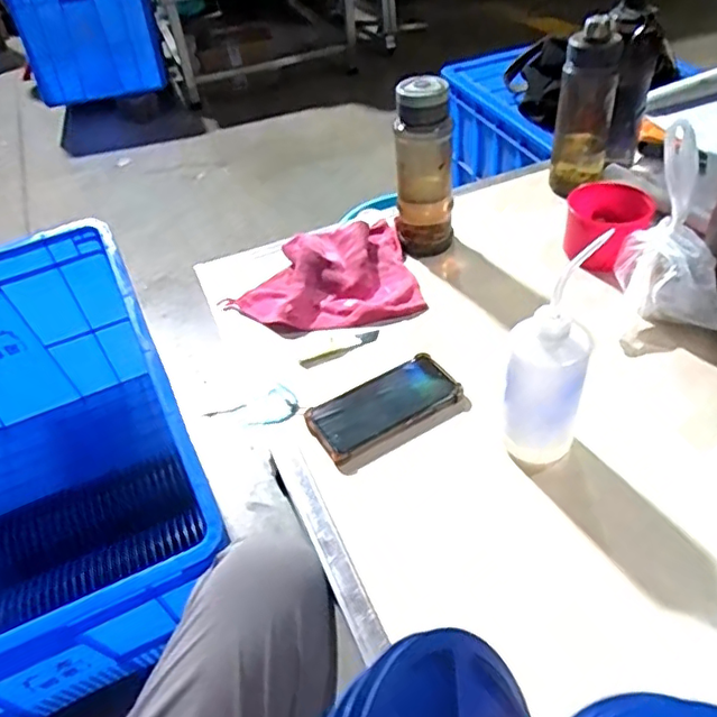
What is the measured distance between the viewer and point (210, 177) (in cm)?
228.4

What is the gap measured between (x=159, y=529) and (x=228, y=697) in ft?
1.621

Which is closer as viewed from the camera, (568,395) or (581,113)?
(568,395)

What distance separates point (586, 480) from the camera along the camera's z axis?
60.2cm

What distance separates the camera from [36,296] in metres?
1.067

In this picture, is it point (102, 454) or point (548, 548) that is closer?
point (548, 548)

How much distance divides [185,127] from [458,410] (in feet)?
7.393

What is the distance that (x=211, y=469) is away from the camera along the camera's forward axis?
1286mm

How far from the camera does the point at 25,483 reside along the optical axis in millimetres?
1224

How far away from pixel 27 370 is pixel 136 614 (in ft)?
2.042

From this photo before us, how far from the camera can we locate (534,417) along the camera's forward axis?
22.96 inches

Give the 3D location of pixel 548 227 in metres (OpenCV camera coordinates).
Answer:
(0.289, -0.200, 0.978)

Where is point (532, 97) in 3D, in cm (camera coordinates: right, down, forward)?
(37.1, -55.8, 136.6)

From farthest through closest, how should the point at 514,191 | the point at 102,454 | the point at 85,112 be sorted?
1. the point at 85,112
2. the point at 102,454
3. the point at 514,191

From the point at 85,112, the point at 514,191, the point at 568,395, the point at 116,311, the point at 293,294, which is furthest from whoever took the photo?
the point at 85,112

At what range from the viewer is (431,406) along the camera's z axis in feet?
2.305

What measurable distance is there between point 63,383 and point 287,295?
61.7cm

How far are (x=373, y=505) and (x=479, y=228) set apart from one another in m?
0.504

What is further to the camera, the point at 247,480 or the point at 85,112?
the point at 85,112

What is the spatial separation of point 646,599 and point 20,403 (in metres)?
1.095

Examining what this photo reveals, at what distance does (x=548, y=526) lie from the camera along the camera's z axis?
59.3 centimetres

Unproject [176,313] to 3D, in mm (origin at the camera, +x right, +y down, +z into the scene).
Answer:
(-478, -118, 1688)

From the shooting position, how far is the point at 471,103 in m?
1.605
